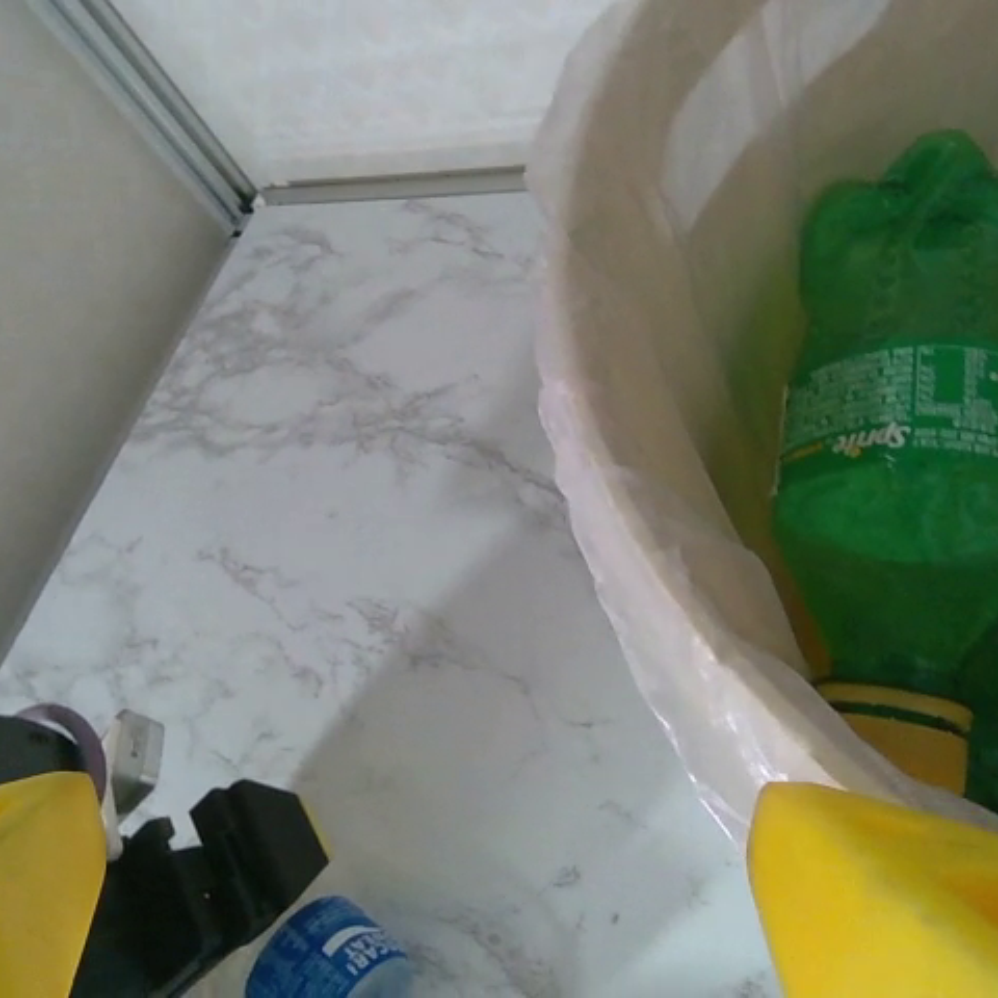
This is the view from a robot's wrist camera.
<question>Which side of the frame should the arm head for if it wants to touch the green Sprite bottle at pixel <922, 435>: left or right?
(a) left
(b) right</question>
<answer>b</answer>
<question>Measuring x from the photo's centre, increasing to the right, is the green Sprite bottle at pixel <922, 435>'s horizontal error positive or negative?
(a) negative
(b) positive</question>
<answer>b</answer>
